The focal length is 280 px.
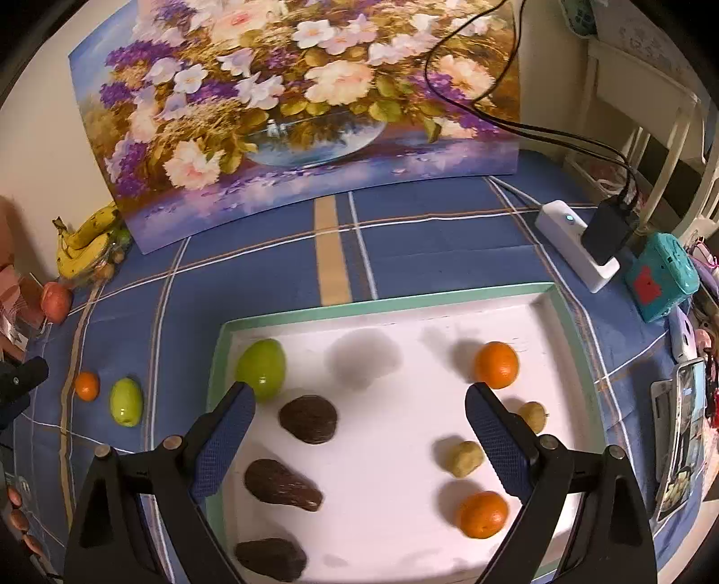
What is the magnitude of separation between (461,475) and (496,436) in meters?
0.098

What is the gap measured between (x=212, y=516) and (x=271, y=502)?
51mm

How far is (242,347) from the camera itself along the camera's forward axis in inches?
8.81

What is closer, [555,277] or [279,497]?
[279,497]

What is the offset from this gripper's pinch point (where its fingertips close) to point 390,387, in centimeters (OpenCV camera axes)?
(2.3, 2.3, 7.1)

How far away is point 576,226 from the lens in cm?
23.2

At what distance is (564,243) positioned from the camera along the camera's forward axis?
0.240m

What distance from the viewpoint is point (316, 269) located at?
0.261m

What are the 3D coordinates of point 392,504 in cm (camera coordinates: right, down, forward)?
(2.4, 13.5, 15.5)

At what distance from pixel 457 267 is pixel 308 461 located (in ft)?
0.698

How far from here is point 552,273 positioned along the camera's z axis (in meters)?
0.238

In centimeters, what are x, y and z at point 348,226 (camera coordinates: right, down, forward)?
(-1.1, -8.9, 29.1)

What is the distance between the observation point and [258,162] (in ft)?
0.931

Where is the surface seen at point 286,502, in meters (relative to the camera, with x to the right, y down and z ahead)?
(-0.047, 0.128, 0.145)

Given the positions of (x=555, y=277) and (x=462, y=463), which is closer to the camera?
(x=462, y=463)

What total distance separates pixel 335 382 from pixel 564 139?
57.0cm

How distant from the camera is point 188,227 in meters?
0.323

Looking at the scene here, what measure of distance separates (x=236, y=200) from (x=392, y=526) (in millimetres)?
380

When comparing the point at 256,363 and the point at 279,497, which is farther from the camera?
the point at 256,363

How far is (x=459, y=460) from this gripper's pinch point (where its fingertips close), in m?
0.090

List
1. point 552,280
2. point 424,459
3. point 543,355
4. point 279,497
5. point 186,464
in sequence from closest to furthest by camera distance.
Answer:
point 186,464 → point 279,497 → point 424,459 → point 543,355 → point 552,280

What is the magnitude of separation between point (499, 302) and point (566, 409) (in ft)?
0.367

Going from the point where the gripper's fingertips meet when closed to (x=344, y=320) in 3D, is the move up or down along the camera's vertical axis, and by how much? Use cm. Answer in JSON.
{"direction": "up", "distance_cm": 2.7}

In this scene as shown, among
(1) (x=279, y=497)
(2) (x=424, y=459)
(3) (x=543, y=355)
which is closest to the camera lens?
(1) (x=279, y=497)

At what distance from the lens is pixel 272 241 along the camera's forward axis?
29.5cm

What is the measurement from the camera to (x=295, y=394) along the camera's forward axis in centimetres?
20.4

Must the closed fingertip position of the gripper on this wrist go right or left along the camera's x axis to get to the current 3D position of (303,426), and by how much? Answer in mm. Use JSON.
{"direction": "left", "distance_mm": 37}
